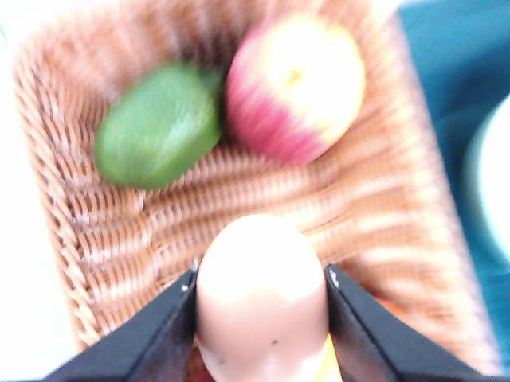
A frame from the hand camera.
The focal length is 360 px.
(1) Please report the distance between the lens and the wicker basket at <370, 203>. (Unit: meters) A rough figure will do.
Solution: Approximately 0.22 meters.
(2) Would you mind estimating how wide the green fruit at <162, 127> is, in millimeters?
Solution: About 50 millimeters across.
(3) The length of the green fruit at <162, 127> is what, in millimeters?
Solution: Best guess, 86 millimeters.
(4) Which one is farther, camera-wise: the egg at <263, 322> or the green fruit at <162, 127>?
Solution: Farther: the green fruit
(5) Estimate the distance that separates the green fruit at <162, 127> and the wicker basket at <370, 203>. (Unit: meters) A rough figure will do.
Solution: About 0.13 meters.
